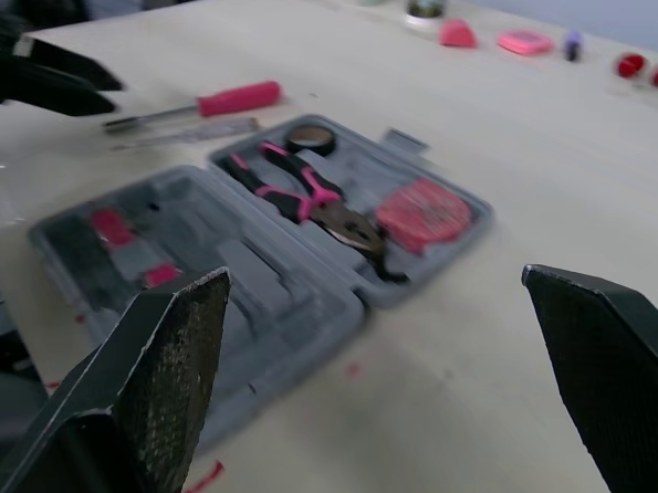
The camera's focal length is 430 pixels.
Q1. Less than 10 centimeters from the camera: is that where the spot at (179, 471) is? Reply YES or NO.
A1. YES

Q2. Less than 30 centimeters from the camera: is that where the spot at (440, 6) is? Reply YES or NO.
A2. NO

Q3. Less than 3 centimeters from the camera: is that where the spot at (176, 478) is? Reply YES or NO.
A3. NO

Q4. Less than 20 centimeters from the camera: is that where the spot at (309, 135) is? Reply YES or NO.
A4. NO

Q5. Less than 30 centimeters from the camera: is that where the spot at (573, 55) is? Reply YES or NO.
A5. NO

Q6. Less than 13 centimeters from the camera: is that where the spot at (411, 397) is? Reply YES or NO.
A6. NO

